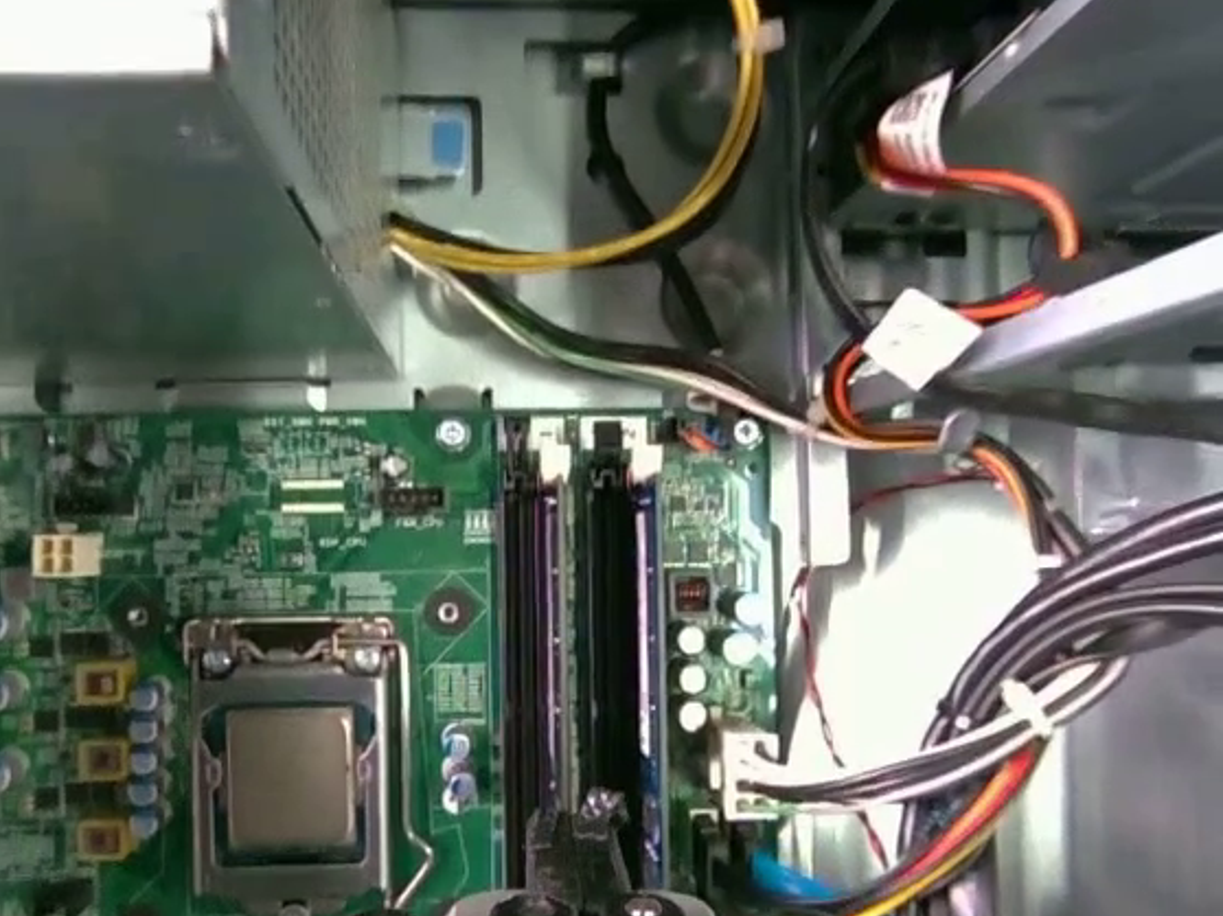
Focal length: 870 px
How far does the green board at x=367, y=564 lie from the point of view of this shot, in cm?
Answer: Somewhere near 21.2 cm.
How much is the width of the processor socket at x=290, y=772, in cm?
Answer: 3.1 cm wide.
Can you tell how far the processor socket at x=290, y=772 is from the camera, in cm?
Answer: The processor socket at x=290, y=772 sits about 20.4 cm away.
